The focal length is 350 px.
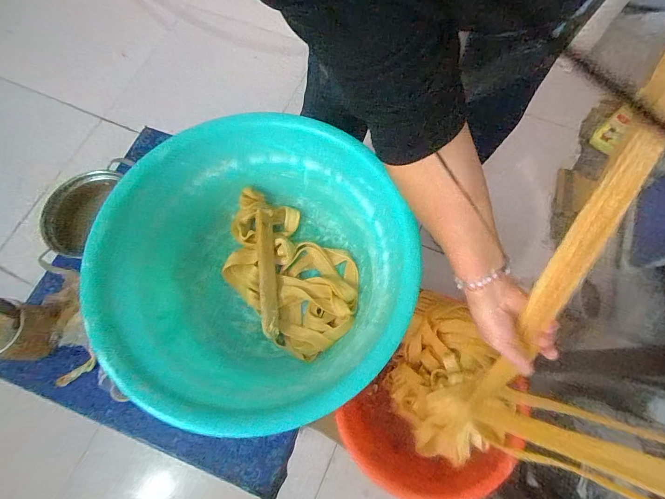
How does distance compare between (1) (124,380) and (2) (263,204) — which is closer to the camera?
(1) (124,380)

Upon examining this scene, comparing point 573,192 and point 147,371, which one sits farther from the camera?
point 573,192

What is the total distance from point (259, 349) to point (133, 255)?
0.766 ft

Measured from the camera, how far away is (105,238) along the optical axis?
0.458 metres

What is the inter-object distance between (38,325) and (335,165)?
491 mm

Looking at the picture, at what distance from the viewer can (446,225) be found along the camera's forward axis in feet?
1.303

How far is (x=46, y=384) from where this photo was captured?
52.5 centimetres

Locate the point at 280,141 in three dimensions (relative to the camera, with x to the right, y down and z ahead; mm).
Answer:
(-81, -169, 546)

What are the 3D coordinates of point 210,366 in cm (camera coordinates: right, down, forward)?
(-17.6, 16.9, 50.3)

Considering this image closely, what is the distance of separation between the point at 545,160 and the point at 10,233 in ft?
5.669

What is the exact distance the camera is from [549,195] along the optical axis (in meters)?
1.109

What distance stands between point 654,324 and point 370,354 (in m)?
0.923

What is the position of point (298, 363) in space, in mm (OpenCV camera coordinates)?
(-51, 173, 528)

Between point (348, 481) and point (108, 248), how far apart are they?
79.7 centimetres

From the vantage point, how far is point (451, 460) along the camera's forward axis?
0.761 meters

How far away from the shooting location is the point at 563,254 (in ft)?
1.274

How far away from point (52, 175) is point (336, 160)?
1.217 m

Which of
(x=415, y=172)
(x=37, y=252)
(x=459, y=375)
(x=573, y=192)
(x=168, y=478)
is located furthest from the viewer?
(x=37, y=252)

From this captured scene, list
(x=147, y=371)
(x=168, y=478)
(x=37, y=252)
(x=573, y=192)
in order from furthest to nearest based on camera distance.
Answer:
(x=37, y=252), (x=573, y=192), (x=168, y=478), (x=147, y=371)

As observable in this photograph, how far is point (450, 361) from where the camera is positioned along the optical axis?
2.396ft

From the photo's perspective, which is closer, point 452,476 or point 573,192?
point 452,476

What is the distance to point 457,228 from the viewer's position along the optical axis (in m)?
0.389

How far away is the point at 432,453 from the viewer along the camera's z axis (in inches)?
30.50
